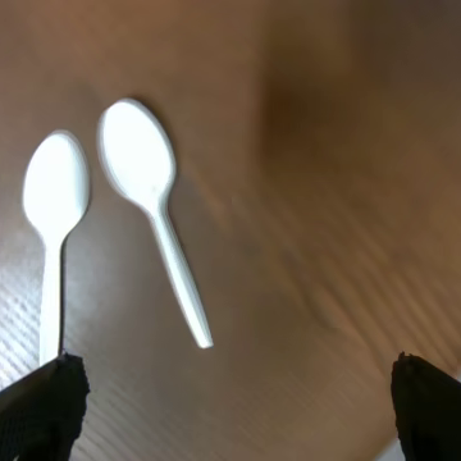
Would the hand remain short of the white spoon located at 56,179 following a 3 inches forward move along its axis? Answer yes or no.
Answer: yes
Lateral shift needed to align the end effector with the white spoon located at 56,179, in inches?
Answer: left by 4.3 inches
